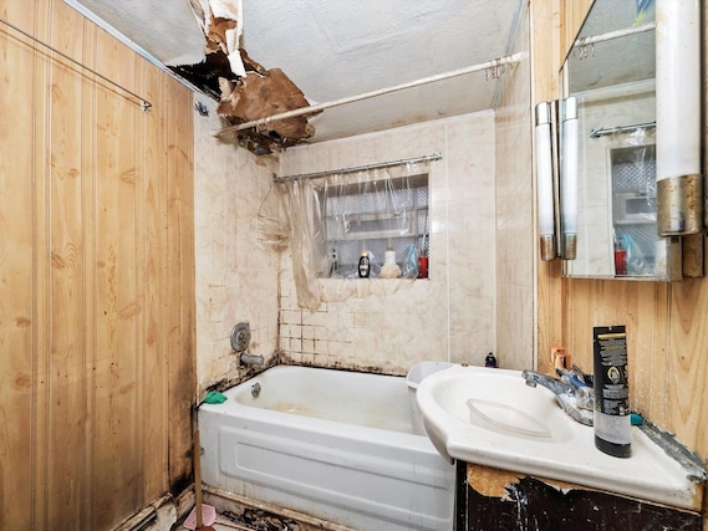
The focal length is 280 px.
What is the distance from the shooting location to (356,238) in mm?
2266

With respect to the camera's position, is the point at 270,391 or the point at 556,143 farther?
the point at 270,391

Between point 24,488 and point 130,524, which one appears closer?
point 24,488

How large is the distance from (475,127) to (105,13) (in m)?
1.94

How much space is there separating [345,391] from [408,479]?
94cm

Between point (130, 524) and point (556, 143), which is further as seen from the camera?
point (130, 524)

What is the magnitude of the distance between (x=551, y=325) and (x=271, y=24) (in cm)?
162

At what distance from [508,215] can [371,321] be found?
1.13 meters

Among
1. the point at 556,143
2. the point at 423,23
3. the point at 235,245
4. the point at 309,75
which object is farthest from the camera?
the point at 235,245

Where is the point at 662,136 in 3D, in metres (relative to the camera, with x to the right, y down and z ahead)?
(0.48, -0.20, 0.43)

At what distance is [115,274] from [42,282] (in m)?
0.22

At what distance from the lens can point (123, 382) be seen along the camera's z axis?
48.9 inches

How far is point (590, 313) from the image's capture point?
810 mm

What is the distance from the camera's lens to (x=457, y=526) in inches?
23.4

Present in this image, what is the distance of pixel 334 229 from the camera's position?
2292mm

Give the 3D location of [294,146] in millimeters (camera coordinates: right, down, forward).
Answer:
(-484, -975, 2311)

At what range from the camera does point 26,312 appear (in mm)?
954

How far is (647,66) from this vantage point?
1.84 ft

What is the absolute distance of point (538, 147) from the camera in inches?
35.8

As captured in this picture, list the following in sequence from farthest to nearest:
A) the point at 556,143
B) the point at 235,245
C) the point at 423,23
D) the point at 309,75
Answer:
the point at 235,245, the point at 309,75, the point at 423,23, the point at 556,143

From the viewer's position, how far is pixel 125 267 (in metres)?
1.25

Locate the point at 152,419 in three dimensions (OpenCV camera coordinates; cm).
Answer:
(-95, 73, 135)

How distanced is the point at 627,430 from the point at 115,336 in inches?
65.6
